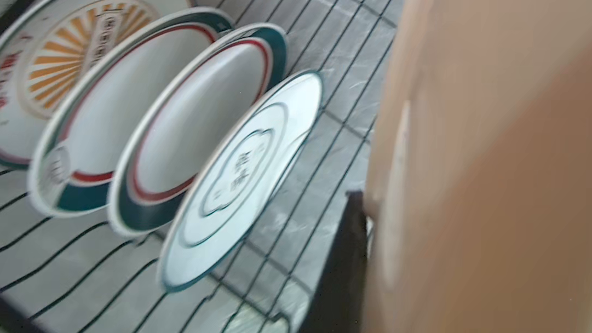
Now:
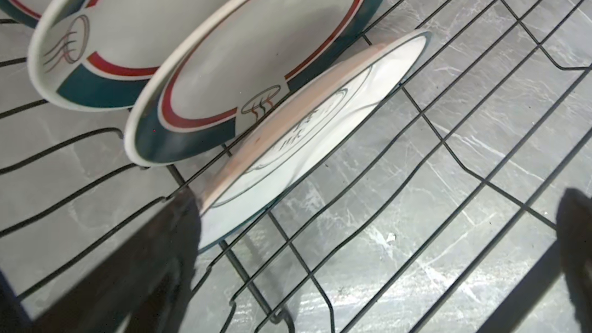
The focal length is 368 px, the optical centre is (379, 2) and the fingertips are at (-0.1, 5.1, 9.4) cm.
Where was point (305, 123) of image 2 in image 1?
[243, 164]
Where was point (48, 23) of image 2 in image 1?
[39, 160]
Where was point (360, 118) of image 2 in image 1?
[297, 145]
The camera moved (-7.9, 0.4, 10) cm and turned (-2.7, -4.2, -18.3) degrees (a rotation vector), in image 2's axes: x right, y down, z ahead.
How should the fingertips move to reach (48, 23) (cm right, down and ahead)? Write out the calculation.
Same point in image 1: (39, 160)
Lens distortion: small, but non-square pixels can throw off triangulation
Estimated depth ≈ 15.4 cm
Right of the camera = (x - centre x) * depth / focal length = (48 - 379) * 15.4 / 368 = -13.9 cm
Down from the camera = (y - centre y) * depth / focal length = (23 - 2) * 15.4 / 368 = 0.9 cm
Offset = (right, down, depth) - fingertips = (-13.9, 0.9, 15.4) - (-0.1, 5.1, 9.4) = (-13.8, -4.2, 6.0) cm
If I closed now, would that point be between the fingertips? no
